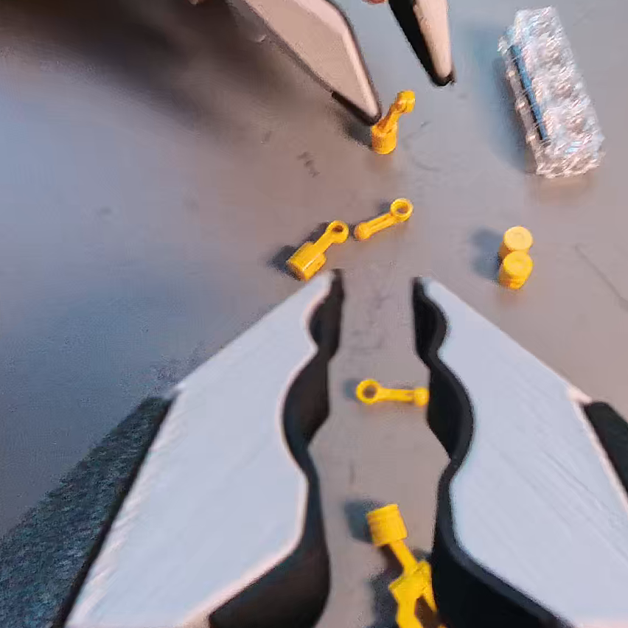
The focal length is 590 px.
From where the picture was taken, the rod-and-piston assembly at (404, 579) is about 16.2 centimetres away.
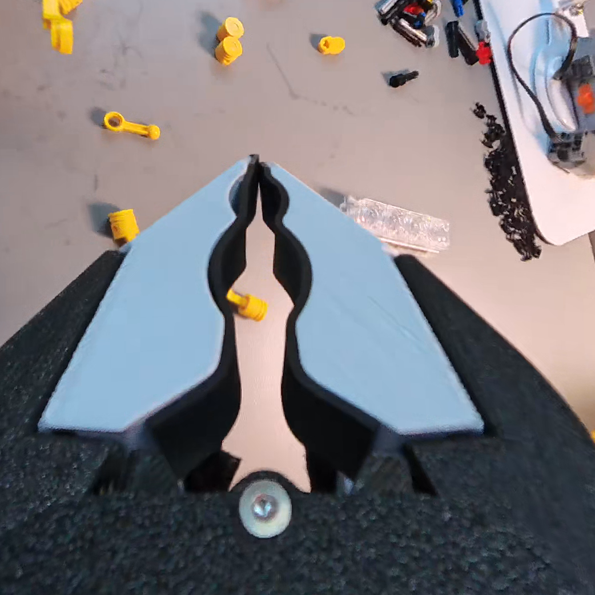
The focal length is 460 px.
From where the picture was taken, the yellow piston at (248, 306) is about 20.3 centimetres away.
